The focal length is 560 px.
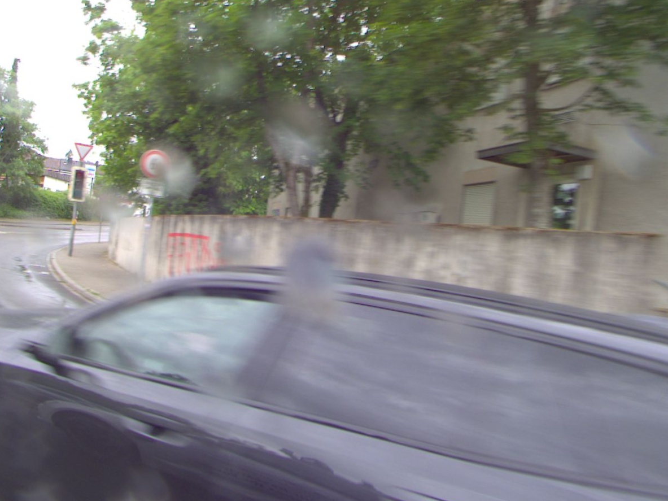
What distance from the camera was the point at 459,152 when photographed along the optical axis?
56.8 ft

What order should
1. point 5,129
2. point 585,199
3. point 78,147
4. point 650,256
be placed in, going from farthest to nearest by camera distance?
point 5,129 > point 78,147 > point 585,199 > point 650,256

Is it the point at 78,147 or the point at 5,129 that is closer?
the point at 78,147

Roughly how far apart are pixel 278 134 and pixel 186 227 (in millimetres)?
4717

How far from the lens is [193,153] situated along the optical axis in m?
19.5

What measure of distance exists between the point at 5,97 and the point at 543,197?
59.1m

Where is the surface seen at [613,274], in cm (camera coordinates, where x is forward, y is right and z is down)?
(729, 335, 28)

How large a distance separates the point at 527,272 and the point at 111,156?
2261 cm

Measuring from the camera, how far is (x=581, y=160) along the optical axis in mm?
13098

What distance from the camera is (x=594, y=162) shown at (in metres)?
13.0

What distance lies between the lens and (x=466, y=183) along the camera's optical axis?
1677 centimetres

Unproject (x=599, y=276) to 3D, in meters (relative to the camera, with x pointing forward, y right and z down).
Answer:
(7.39, 3.23, 0.31)

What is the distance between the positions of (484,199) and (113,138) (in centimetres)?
1576

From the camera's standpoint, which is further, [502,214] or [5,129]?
[5,129]

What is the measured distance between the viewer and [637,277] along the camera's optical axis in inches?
282

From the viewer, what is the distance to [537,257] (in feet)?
25.6

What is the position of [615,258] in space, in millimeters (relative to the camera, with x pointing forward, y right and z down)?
(7304, 3378, 102)

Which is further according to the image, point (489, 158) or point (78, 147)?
point (78, 147)

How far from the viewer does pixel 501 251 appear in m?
8.08

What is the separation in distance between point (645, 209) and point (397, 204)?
9.13 m

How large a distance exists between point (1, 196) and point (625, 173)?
59.4 m

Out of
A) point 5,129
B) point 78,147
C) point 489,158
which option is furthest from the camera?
point 5,129

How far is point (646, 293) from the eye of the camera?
7099mm
